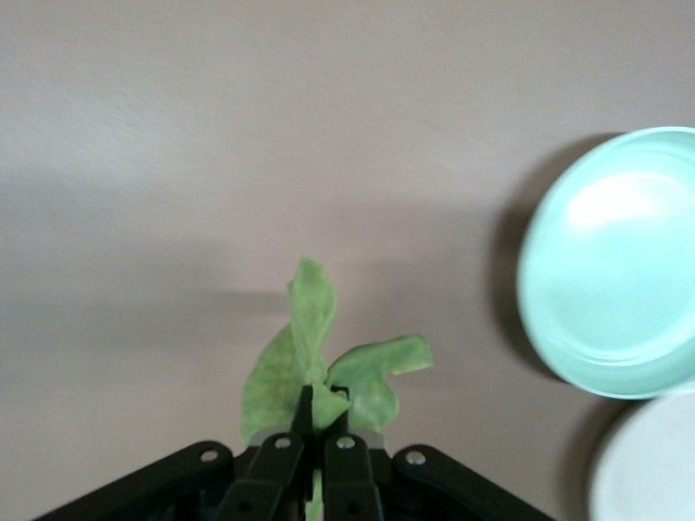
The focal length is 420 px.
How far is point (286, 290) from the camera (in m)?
0.300
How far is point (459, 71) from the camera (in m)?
0.284
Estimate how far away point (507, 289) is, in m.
0.317
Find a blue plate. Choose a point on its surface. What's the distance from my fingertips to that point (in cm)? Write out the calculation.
Where the fingertips would meet: at (324, 424), depth ≈ 16.4 cm
Blue plate: at (606, 281), depth ≈ 31.9 cm
Forward = object depth − fingertip depth = 31.9 − 16.4 = 15.5 cm
Right of the fingertips ≈ 20.6 cm
Down from the fingertips ≈ -5.0 cm
Straight-line distance = √(forward² + right² + down²) = √(15.5² + 20.6² + (-5.0)²) = 26.3 cm
